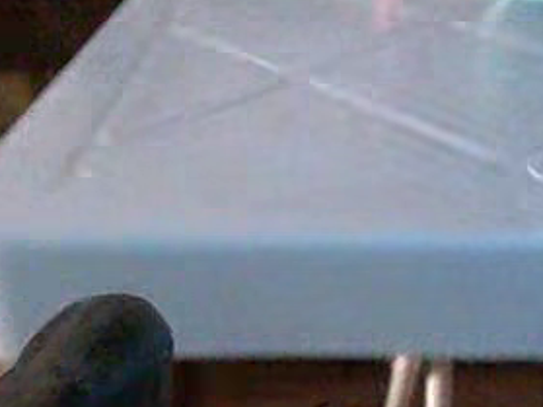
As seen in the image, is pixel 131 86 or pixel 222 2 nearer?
pixel 131 86

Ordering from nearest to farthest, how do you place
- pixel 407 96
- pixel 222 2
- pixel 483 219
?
pixel 483 219 → pixel 407 96 → pixel 222 2

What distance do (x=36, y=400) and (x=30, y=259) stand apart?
146 mm

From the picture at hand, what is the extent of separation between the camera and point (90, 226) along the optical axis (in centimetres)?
21.9

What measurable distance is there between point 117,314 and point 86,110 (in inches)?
8.53

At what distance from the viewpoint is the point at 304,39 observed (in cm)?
36.7

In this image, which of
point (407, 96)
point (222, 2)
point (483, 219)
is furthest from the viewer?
point (222, 2)

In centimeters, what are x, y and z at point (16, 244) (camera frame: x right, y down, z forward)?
(-6.6, 1.2, 21.6)

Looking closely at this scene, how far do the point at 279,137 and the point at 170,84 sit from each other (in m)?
0.07

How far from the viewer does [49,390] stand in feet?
0.25

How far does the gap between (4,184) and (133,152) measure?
0.04m

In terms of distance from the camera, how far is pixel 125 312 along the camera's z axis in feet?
0.30

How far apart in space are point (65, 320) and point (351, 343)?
136 millimetres

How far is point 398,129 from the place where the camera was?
0.897 feet

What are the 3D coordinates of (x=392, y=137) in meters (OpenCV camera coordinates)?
(0.041, -0.022, 0.267)

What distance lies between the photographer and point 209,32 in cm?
38.4

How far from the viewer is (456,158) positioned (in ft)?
0.82

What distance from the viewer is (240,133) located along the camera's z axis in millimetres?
274

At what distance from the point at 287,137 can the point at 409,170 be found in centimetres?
4.7

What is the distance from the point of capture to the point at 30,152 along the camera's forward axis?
26.5cm

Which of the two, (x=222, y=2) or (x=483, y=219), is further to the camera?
(x=222, y=2)

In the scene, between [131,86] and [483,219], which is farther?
[131,86]

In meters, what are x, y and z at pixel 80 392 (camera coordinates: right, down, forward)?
(-0.018, 0.018, 0.077)
